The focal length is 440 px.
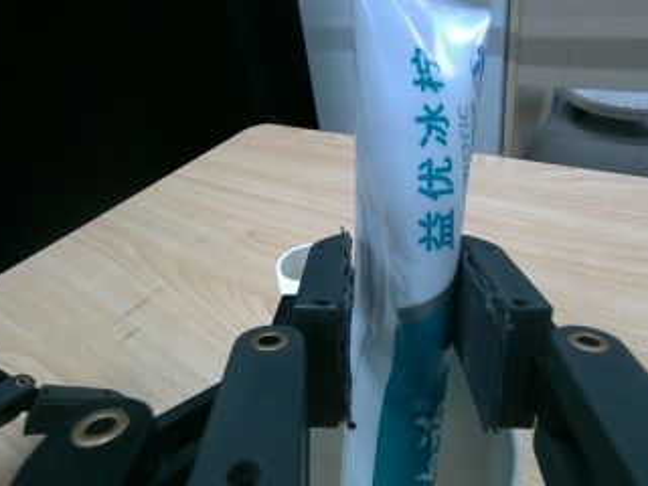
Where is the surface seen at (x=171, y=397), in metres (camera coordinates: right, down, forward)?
(-0.083, 0.085, 0.249)

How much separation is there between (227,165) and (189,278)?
0.594 ft

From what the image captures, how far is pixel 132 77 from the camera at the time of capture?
1310 mm

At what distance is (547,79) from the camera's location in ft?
3.913

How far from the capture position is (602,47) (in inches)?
42.06

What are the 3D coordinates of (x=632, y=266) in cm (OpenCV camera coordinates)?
(19.0, 1.4, 25.3)

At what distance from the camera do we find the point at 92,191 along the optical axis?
52.26 inches

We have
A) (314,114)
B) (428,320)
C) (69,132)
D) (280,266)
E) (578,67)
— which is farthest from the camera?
(314,114)

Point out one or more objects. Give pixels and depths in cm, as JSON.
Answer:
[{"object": "tube", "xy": [422, 203], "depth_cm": 7.9}]

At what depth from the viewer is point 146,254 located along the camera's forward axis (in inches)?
14.36

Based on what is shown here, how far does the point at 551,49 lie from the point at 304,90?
0.808m

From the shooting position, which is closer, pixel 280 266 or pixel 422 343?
pixel 422 343

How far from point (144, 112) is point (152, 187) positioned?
1040mm

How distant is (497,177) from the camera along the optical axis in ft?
1.183

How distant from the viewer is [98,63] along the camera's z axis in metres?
1.226

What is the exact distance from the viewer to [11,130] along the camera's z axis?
1129 mm

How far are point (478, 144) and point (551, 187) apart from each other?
1.171 m

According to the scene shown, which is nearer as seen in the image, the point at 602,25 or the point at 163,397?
the point at 163,397
